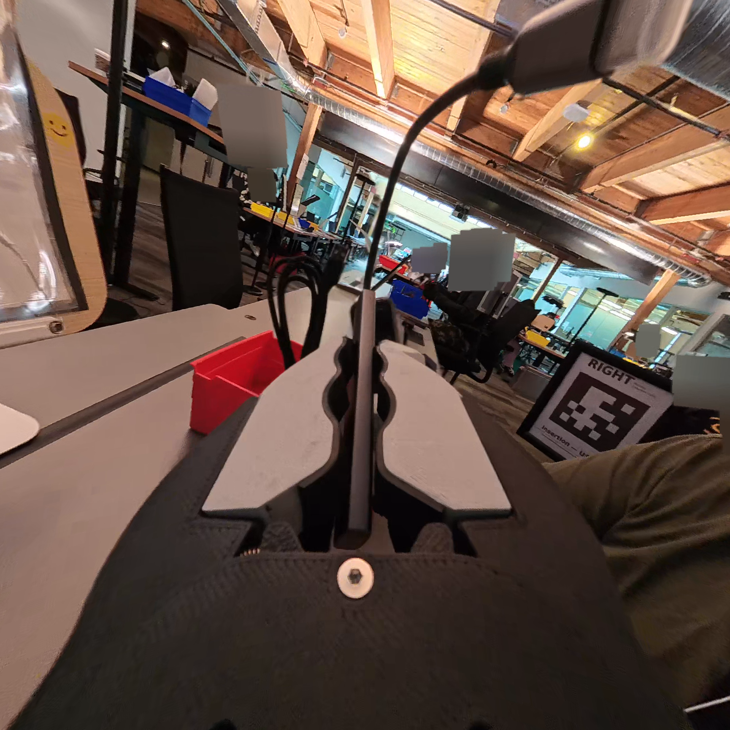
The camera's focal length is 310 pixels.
Of the spot at pixel (336, 684) and the spot at pixel (369, 19), which sits deeper in the scene?
the spot at pixel (369, 19)
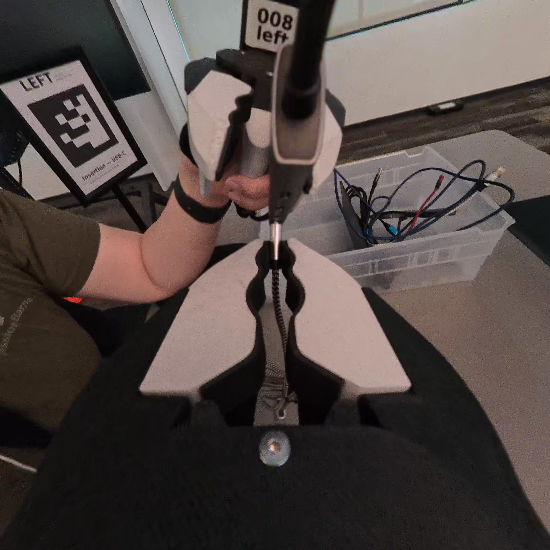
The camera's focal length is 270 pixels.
Of the spot at pixel (412, 539) and the spot at pixel (164, 187), which sits deeper in the scene?
the spot at pixel (164, 187)
